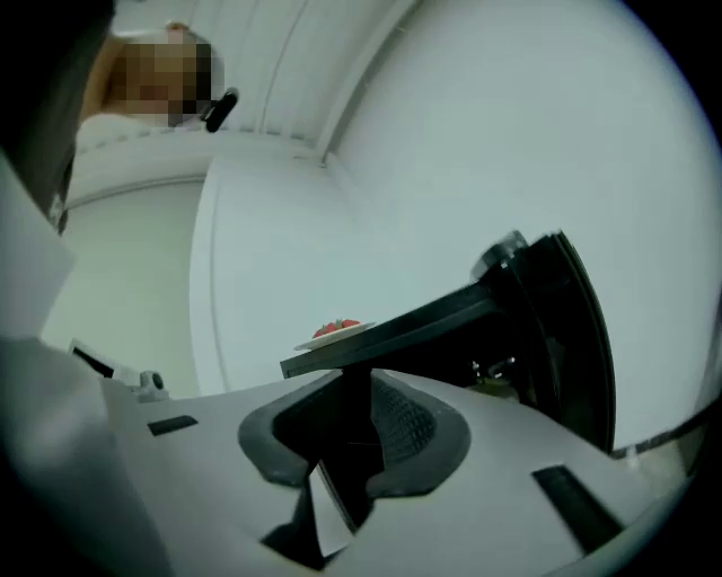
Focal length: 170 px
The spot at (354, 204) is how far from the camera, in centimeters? 124.1 centimeters
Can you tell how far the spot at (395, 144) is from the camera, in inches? 35.5 inches
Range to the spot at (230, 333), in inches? 23.3 inches
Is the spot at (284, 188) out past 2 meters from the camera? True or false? false
